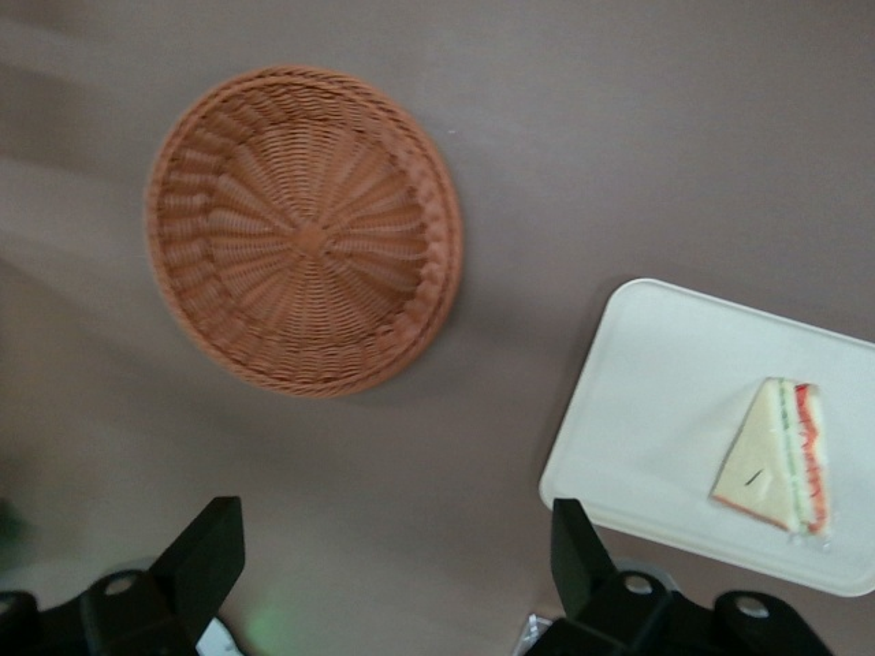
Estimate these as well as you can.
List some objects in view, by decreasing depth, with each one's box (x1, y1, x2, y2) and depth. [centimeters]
1. white plastic tray: [540, 279, 875, 596]; 52.8 cm
2. brown wicker basket: [148, 67, 462, 396]; 51.4 cm

